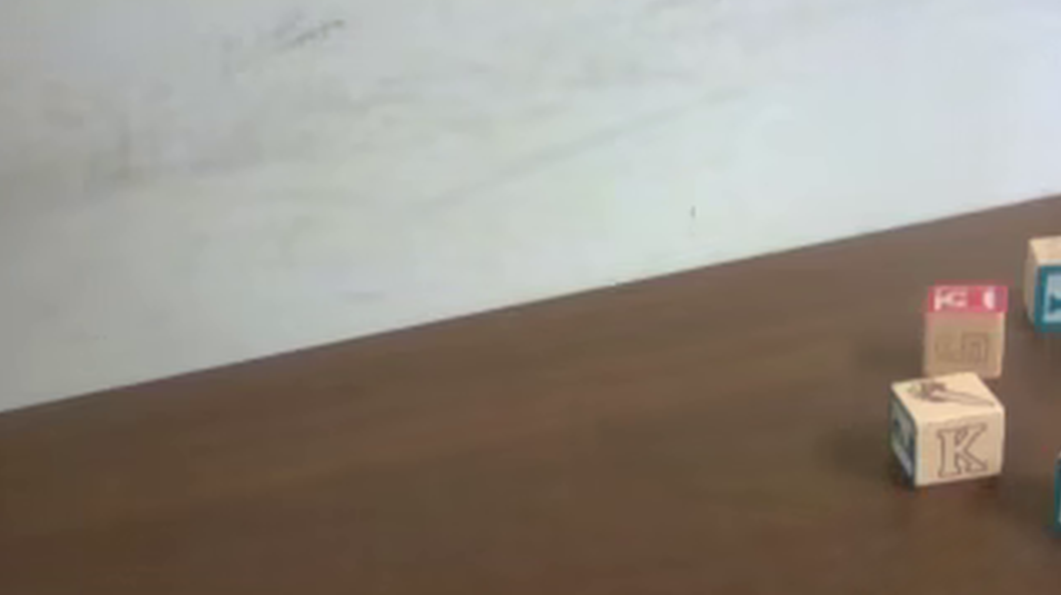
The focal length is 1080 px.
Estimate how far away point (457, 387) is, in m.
0.56
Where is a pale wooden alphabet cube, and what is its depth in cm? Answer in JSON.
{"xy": [946, 410], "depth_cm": 38.9}
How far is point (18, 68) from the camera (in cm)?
56.1
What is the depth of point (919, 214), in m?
0.60
